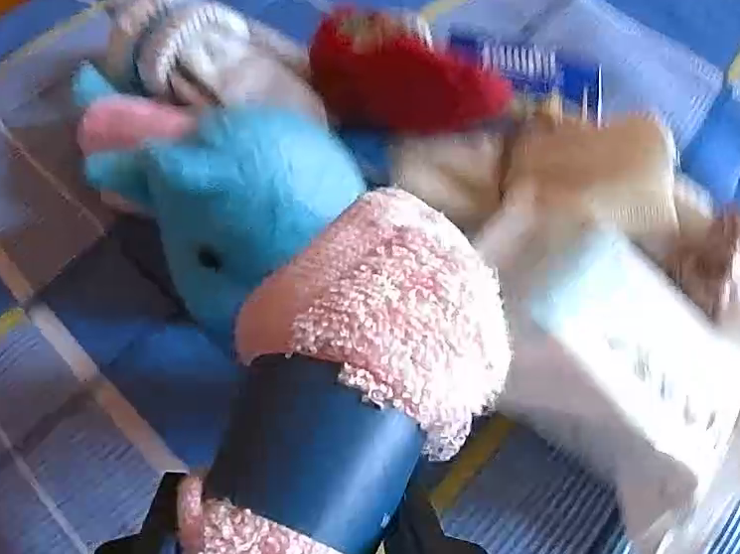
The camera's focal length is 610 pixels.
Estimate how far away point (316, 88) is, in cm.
24.3
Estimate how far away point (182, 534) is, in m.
0.099
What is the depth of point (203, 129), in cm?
16.7
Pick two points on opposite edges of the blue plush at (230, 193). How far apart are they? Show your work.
Physical span ≈ 6.1 cm
Edge pixels: (163, 245), (319, 124)
Span in pixels = √((319 - 163)² + (245 - 124)²) = 197 px
